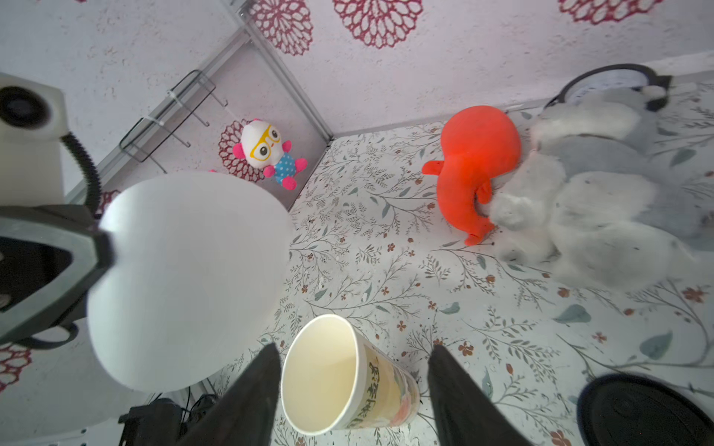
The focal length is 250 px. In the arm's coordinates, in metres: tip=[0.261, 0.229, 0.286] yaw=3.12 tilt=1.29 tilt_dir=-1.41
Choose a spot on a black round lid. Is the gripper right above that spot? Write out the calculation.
Black round lid: at (630, 411)
Going straight down, the gripper lands at: (498, 437)
Offset right in the picture ≈ 0.116 m
Offset up in the picture ≈ 0.012 m
Picture right, in the arm's axes = (cos(yaw), sin(yaw)) = (cos(3.12), sin(3.12)) = (-1.000, 0.022)
Picture up, in the arm's axes = (-sin(yaw), cos(yaw)) = (-0.022, -1.000)
Move = offset right × picture right + offset up × picture up = 0.116 × (-1.000, 0.022) + 0.012 × (-0.022, -1.000) = (-0.116, -0.009) m
Target = tip + move = (0.261, 0.229) + (-0.116, -0.009) = (0.145, 0.220) m
Length of the move = √((-0.116)² + (-0.009)²) = 0.116 m
Lined up (within 0.02 m)? 0.116 ≥ 0.02, so no
